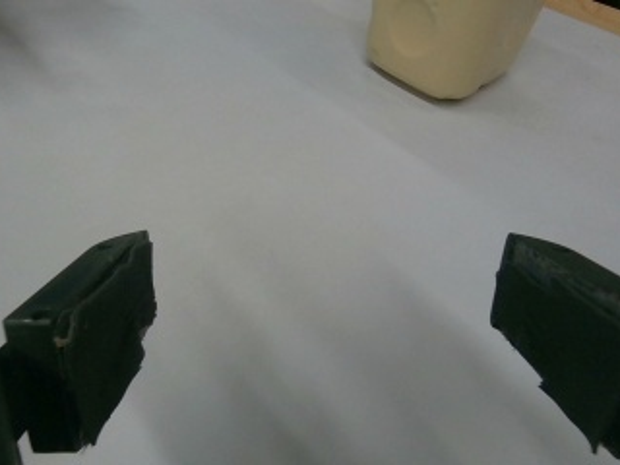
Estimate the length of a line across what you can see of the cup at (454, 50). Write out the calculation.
True span ≈ 9.4 cm
Edge pixels: (367, 50), (518, 50)
Apparent span = 518 - 367 = 151 px
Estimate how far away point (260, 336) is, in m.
0.173
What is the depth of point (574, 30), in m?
0.328
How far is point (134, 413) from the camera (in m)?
0.154
